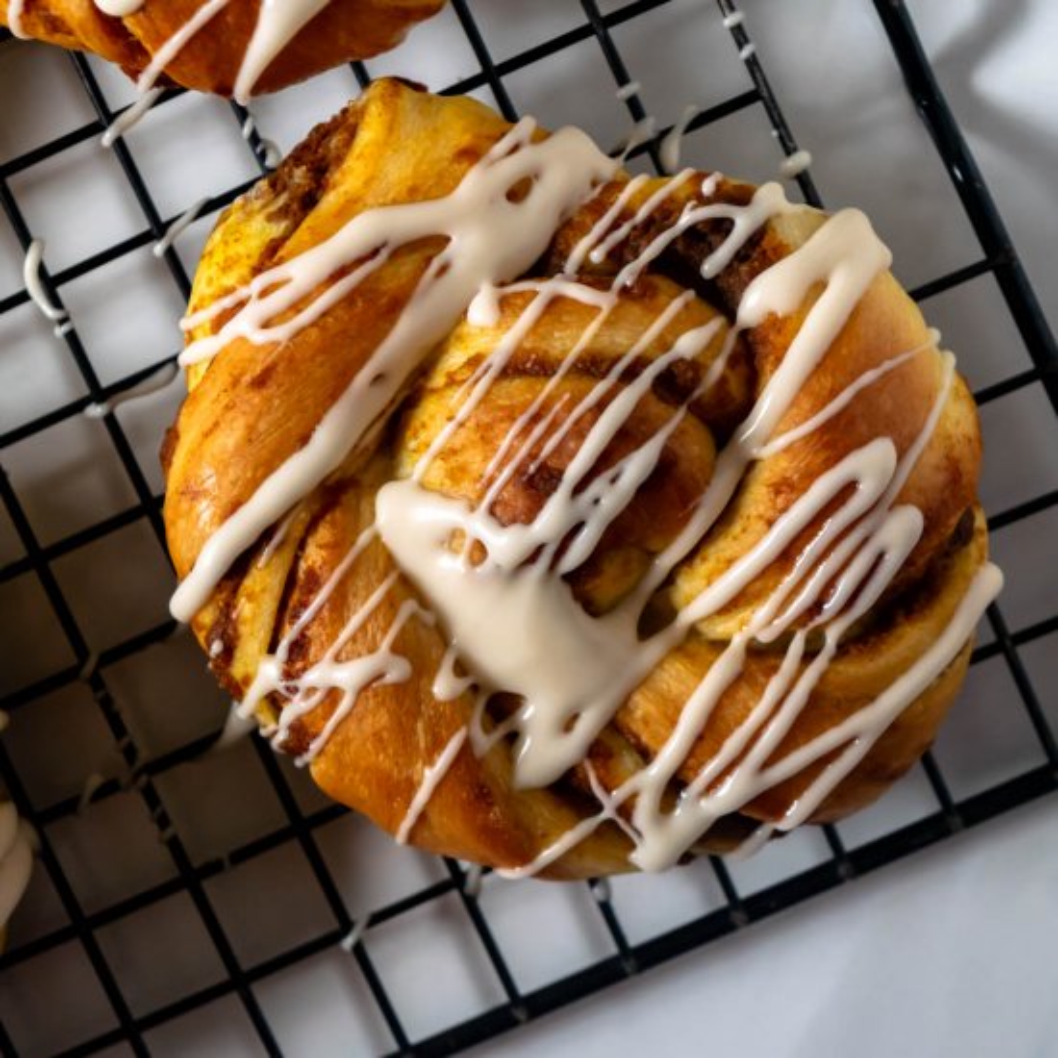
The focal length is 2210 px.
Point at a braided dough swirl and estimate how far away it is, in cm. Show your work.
Pixel: (528, 456)
Endpoints: (193, 347), (966, 664)
Apparent size = sqrt((966 - 193)**2 + (664 - 347)**2) = 835 px
Physical size ~ 10.7 cm
Distance = focal length * physical size / apparent size = 2210 * 10.7 / 835 = 28.3 cm
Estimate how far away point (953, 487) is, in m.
0.283
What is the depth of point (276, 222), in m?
0.289
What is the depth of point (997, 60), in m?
0.328
